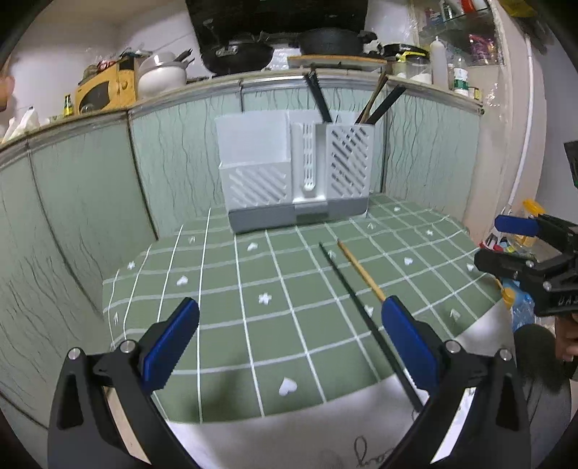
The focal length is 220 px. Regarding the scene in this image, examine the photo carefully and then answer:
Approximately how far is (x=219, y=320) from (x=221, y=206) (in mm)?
294

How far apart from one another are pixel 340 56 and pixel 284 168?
0.685m

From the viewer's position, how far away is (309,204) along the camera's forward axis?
1.108 feet

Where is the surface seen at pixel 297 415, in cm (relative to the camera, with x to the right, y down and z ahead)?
(0.6, 13.1, 12.7)

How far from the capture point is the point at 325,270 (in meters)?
0.266

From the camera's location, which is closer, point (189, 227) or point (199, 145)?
point (189, 227)

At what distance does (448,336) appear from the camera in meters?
0.167

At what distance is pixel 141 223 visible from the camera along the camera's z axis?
744mm

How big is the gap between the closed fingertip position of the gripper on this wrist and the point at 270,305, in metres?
0.099

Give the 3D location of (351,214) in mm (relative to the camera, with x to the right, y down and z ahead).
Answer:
(107, -42, 370)

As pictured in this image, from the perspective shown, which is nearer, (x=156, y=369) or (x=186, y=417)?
(x=156, y=369)

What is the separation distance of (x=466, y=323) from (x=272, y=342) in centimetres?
21.1

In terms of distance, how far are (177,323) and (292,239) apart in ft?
0.820

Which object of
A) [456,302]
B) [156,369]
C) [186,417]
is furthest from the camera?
[456,302]

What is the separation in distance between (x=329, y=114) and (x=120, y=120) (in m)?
0.751

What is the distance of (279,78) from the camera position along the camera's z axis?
1.759 feet

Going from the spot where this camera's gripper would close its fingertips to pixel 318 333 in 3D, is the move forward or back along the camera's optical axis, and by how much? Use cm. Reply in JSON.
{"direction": "forward", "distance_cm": 6.1}

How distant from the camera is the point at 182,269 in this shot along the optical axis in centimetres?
27.3

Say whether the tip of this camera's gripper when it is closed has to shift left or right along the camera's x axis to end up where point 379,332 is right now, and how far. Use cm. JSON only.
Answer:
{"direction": "right", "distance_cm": 8.6}

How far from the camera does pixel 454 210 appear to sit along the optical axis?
0.722m

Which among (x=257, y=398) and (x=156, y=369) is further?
(x=257, y=398)

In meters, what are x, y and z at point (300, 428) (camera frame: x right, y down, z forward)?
(0.008, 0.137, 0.117)

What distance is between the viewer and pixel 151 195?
74.0 centimetres

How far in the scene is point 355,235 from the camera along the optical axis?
32.8cm

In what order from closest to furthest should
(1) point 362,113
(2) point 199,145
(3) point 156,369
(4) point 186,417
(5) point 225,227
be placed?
(3) point 156,369 < (4) point 186,417 < (1) point 362,113 < (5) point 225,227 < (2) point 199,145

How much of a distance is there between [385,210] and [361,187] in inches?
3.88

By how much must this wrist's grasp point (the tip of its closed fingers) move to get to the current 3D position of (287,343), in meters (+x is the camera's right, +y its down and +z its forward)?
(-0.001, 0.059, 0.053)
